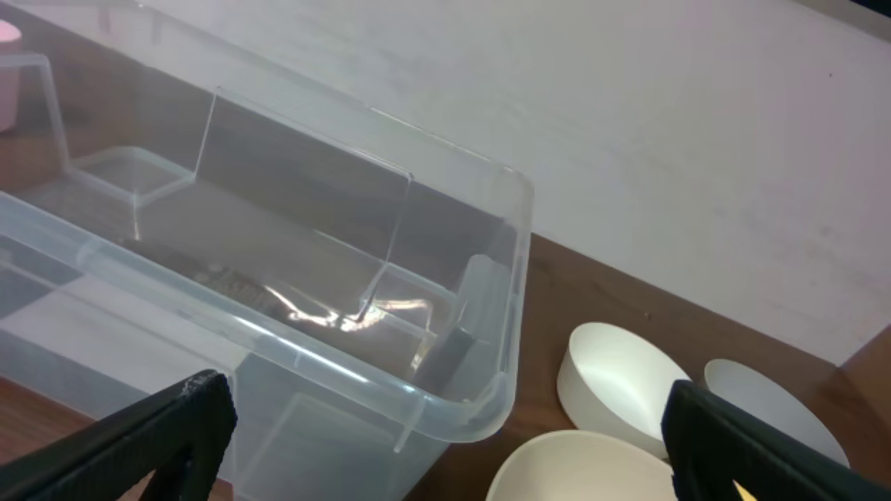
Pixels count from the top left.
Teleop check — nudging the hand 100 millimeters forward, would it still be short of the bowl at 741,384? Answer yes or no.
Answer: yes
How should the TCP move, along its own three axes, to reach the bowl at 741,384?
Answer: right by 275 millimeters, down by 214 millimeters and forward by 254 millimeters
